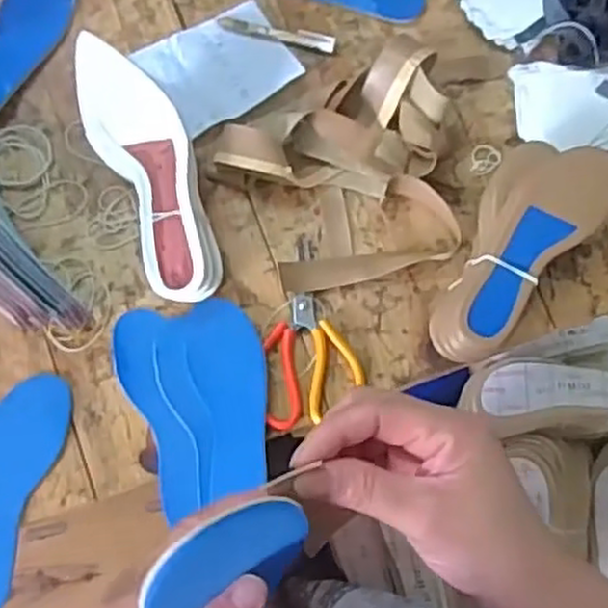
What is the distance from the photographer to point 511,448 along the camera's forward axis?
42.72 inches

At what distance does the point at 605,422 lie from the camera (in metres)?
1.157

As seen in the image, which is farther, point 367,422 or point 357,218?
point 357,218

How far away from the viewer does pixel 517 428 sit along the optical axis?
1.110 m

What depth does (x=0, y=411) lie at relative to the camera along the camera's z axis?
2.461ft

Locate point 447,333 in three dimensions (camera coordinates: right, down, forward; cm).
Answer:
(13.3, 2.8, 69.3)

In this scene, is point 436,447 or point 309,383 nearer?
point 436,447

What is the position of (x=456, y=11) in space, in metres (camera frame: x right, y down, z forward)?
(0.172, -0.328, 0.874)

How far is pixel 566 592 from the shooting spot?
0.334 metres

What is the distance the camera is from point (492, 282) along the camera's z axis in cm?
68.3

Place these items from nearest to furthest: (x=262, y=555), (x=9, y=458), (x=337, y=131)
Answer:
(x=262, y=555) < (x=9, y=458) < (x=337, y=131)

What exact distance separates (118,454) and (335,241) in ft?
1.013

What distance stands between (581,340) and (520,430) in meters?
0.186

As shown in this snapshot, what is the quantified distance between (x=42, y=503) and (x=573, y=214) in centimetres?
57.1

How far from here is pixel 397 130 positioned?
0.813 metres

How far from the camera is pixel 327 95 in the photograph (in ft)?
2.717

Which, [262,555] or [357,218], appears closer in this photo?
[262,555]

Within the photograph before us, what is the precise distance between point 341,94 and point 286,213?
140 mm

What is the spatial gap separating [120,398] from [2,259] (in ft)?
0.558

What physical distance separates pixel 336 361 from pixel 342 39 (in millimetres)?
378

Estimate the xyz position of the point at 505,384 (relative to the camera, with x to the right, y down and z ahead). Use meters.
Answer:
(0.303, 0.122, 1.121)

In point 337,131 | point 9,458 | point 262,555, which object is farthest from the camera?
point 337,131

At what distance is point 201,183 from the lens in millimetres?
821
